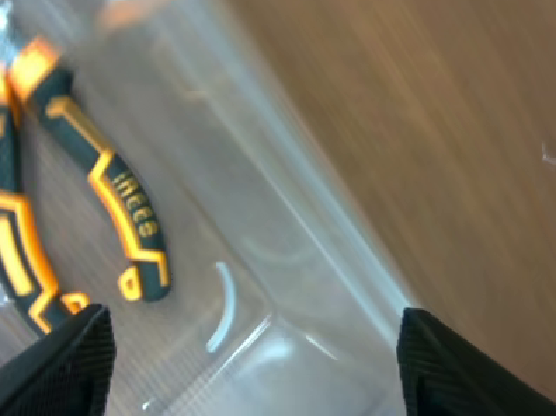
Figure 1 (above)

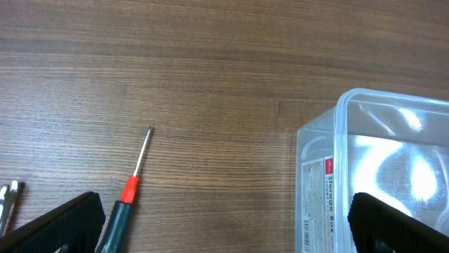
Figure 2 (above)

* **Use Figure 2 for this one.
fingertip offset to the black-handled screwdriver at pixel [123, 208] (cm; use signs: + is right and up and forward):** (-9.0, -10.1, 9.4)
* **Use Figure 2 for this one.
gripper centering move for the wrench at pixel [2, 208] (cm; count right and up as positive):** (-18.8, -9.5)
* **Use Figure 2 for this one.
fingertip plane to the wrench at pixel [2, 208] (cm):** 8.8
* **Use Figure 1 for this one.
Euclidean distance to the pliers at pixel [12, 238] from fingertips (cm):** 10.3
